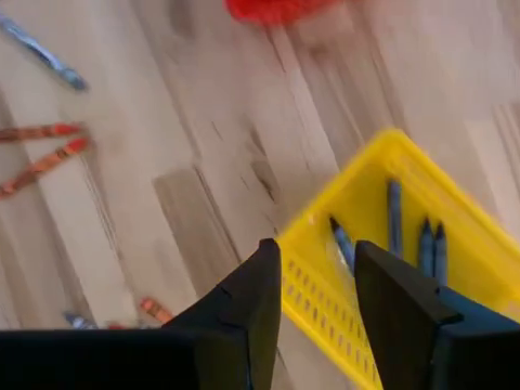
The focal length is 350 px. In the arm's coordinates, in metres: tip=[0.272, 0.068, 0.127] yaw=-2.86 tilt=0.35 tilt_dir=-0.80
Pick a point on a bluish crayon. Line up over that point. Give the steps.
Bluish crayon: at (341, 237)
Going straight down, the gripper lands at: (339, 213)
Error right in the picture ~ 0.002 m
Error up in the picture ~ -0.016 m
Picture right, in the arm's axes = (cos(yaw), sin(yaw)) = (cos(-2.86), sin(-2.86)) = (-0.961, -0.278)
Picture up, in the arm's axes = (-sin(yaw), cos(yaw)) = (0.278, -0.961)
Move = error right * picture right + error up * picture up = 0.002 * (-0.961, -0.278) + (-0.016) * (0.278, -0.961) = (-0.006, 0.015) m
Target = tip + move = (0.272, 0.068) + (-0.006, 0.015) = (0.266, 0.083) m
Distance to move = sqrt((-0.006)**2 + 0.015**2) = 0.016 m
Lined up already (within 0.02 m)? 0.016 < 0.02, so yes
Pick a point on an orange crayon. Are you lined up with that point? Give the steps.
Orange crayon: at (42, 166)
Going straight down, the gripper lands at: (339, 213)
Error right in the picture ~ -0.228 m
Error up in the picture ~ 0.033 m
Picture right, in the arm's axes = (cos(yaw), sin(yaw)) = (cos(-2.86), sin(-2.86)) = (-0.961, -0.278)
Picture up, in the arm's axes = (-sin(yaw), cos(yaw)) = (0.278, -0.961)
Move = error right * picture right + error up * picture up = -0.228 * (-0.961, -0.278) + 0.033 * (0.278, -0.961) = (0.228, 0.032) m
Target = tip + move = (0.272, 0.068) + (0.228, 0.032) = (0.500, 0.100) m
Distance to move = sqrt(0.228**2 + 0.032**2) = 0.230 m
Lined up (within 0.02 m)? 0.230 >= 0.02, so no
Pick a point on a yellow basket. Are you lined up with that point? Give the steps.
Yellow basket: at (497, 276)
Going straight down, the gripper lands at: (339, 213)
Error right in the picture ~ 0.105 m
Error up in the picture ~ -0.041 m
Picture right, in the arm's axes = (cos(yaw), sin(yaw)) = (cos(-2.86), sin(-2.86)) = (-0.961, -0.278)
Picture up, in the arm's axes = (-sin(yaw), cos(yaw)) = (0.278, -0.961)
Move = error right * picture right + error up * picture up = 0.105 * (-0.961, -0.278) + (-0.041) * (0.278, -0.961) = (-0.112, 0.010) m
Target = tip + move = (0.272, 0.068) + (-0.112, 0.010) = (0.160, 0.078) m
Distance to move = sqrt((-0.112)**2 + 0.010**2) = 0.112 m
Lined up (within 0.02 m)? 0.112 >= 0.02, so no
